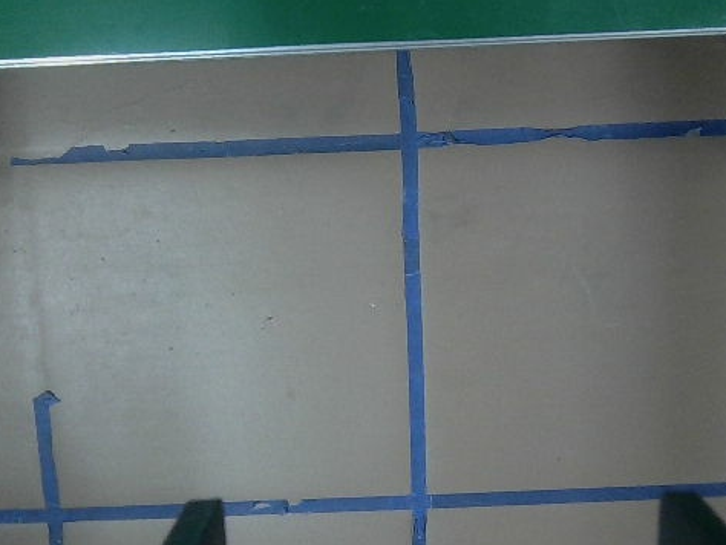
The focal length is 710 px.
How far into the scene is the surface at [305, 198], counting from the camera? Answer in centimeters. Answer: about 45.2 cm
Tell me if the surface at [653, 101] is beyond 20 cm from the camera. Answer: yes
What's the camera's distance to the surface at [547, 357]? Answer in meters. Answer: about 0.464 m
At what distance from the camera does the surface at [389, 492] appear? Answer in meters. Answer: about 0.482 m
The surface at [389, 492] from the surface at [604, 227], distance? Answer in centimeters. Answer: about 22.6 cm
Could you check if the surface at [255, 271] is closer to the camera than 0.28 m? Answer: no
